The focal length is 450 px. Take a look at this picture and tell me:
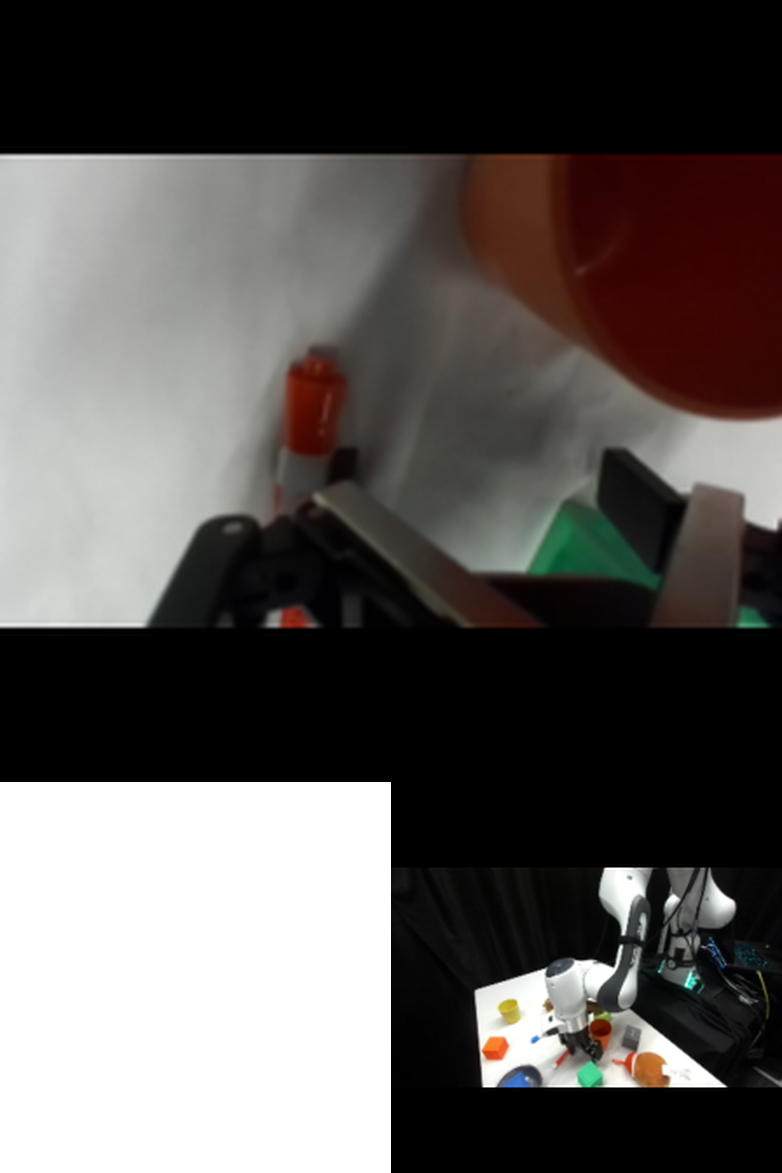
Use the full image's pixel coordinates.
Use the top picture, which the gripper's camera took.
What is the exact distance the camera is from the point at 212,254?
0.128 m

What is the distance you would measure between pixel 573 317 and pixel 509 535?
0.121m

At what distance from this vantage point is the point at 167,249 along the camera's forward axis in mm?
126

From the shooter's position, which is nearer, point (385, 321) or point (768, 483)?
point (385, 321)

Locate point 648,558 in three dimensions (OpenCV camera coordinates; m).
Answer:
(0.068, 0.045, 0.120)

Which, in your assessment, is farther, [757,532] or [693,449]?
[693,449]

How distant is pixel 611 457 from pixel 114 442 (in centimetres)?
15.1

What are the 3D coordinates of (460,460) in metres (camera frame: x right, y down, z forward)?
(0.024, 0.024, 0.158)

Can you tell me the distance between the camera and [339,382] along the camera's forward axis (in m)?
0.139

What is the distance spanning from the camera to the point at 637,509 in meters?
0.124

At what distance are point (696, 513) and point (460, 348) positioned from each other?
0.077m

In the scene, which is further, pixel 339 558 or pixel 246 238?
pixel 246 238

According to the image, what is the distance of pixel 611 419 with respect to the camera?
0.162 m

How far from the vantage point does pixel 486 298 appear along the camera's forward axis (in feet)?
0.470

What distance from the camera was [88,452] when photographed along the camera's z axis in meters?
0.138

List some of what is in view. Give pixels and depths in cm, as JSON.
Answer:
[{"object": "green block", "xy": [595, 551], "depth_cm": 15.8}, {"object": "red pen", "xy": [314, 404], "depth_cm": 13.8}]

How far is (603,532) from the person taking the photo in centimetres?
16.3

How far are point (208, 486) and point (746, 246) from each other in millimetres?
164
